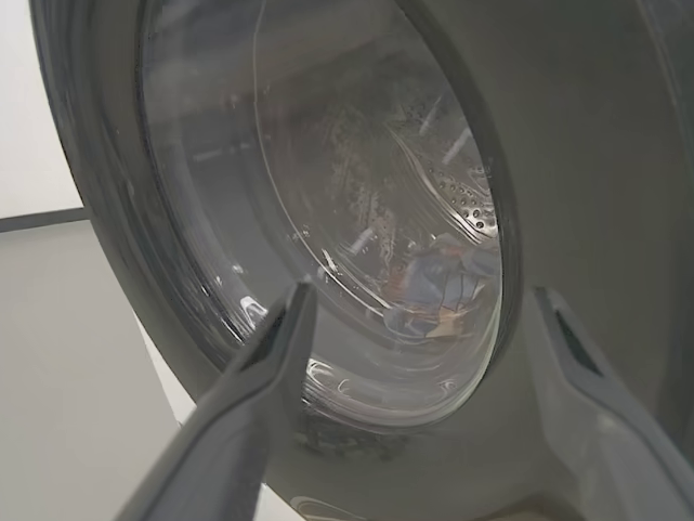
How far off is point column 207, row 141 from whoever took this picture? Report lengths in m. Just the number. 0.382
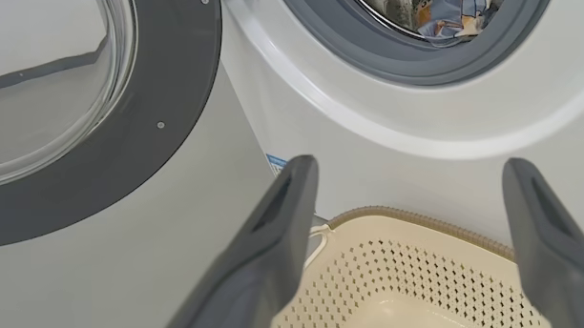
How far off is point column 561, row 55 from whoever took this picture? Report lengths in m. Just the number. 0.310
